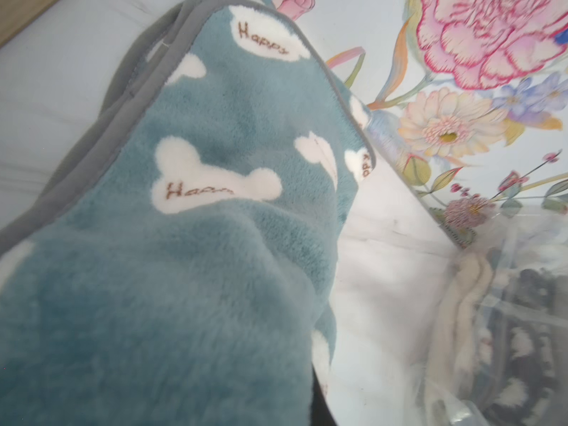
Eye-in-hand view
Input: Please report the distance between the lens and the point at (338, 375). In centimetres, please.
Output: 21.2 cm
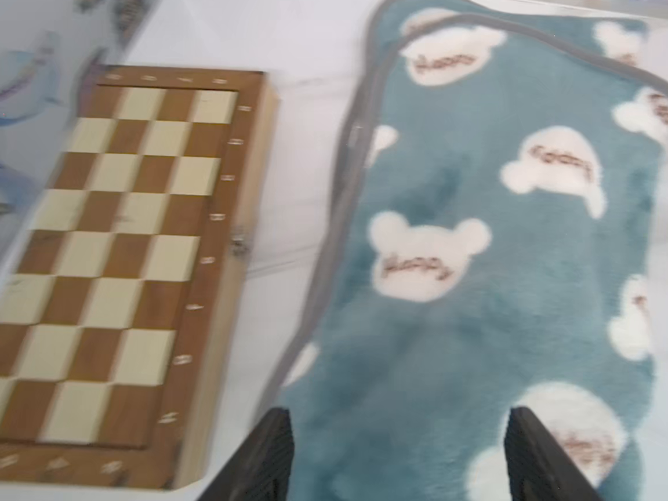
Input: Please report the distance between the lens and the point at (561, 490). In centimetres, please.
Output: 6.6 cm
